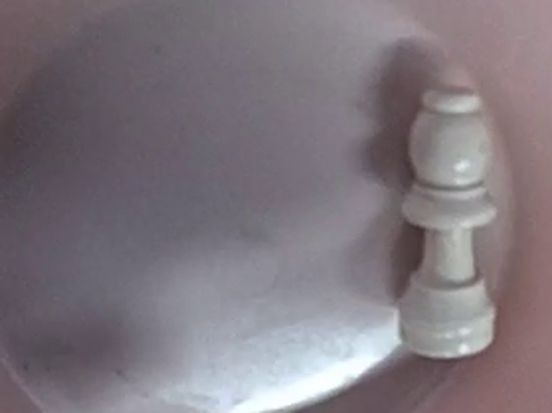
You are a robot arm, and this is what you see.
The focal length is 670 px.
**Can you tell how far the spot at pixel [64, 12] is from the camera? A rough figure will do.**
Around 8cm.

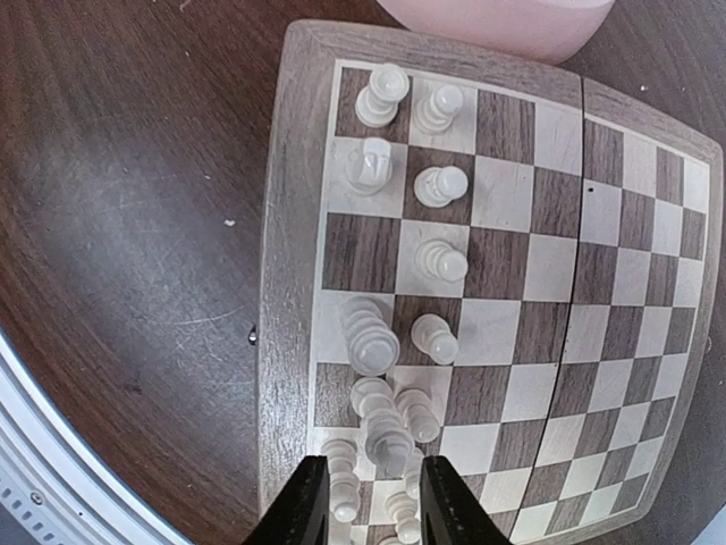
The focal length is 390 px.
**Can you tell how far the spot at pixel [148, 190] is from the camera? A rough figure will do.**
Around 16cm.

